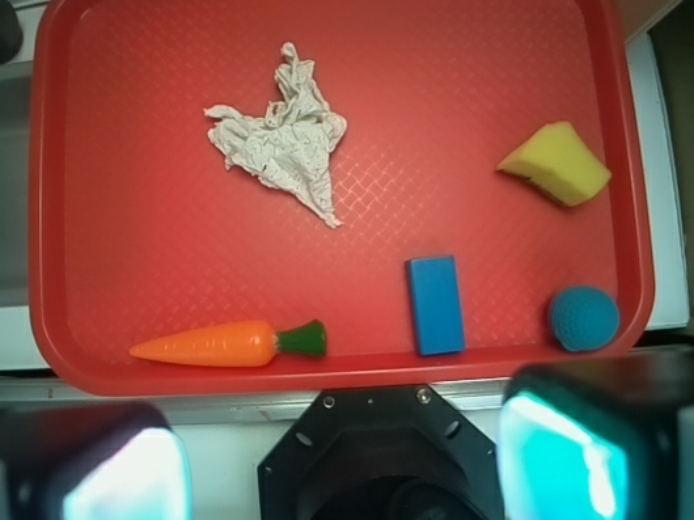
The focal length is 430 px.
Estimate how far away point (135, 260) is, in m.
0.28
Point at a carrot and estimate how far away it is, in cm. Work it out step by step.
Location: (228, 342)
Opposite edges: (134, 346), (326, 343)
Apparent span = √((326 − 134)² + (346 − 343)²) = 192 px
Actual span ≈ 12.3 cm
Distance from the camera = focal length × actual span ÷ apparent span = 430 × 12.3 ÷ 192 = 27.5 cm
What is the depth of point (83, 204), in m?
0.28
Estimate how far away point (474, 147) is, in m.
0.30
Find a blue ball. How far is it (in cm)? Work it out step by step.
Location: (585, 317)
Opposite edges: (549, 318), (620, 318)
Apparent span = 620 − 549 = 71 px
Actual span ≈ 4.4 cm
Distance from the camera = focal length × actual span ÷ apparent span = 430 × 4.4 ÷ 71 = 26.6 cm
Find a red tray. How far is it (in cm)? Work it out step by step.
Location: (342, 372)
Opposite edges: (29, 179), (639, 160)
Apparent span = √((639 − 29)² + (179 − 160)²) = 610 px
Actual span ≈ 41.0 cm
Distance from the camera = focal length × actual span ÷ apparent span = 430 × 41.0 ÷ 610 = 28.9 cm
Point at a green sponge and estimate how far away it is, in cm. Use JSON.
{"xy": [554, 167], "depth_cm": 26.5}
